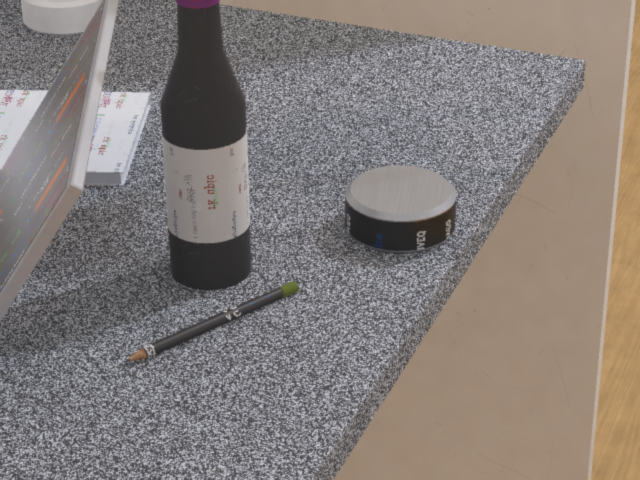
How far does the camera sit from the can at pixel (400, 209)?
1.25 metres
How far is the can at pixel (400, 209) located from the pen at pixel (214, 321)?
0.17 metres
I'd like the distance from the camera to the pen at pixel (214, 321).
1.17 metres
Check: the surface at (598, 365) nearer than 3 metres to camera?
yes
Which is closer: the surface at (157, 139), the surface at (198, 33)?
the surface at (198, 33)
The surface at (470, 285) and the surface at (213, 324): distance?
0.78 metres
